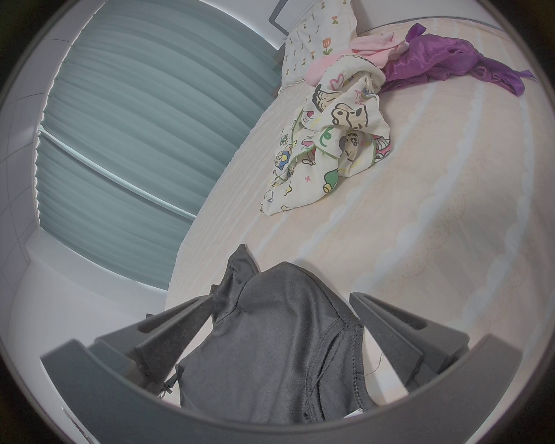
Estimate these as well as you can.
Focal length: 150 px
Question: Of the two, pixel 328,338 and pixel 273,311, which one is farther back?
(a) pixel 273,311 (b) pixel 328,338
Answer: (a) pixel 273,311

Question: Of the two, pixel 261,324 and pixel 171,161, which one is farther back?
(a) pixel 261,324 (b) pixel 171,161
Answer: (b) pixel 171,161

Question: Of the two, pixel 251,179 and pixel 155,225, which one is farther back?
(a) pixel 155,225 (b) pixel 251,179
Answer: (a) pixel 155,225

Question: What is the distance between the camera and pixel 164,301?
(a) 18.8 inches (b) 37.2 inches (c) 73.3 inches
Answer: (c) 73.3 inches

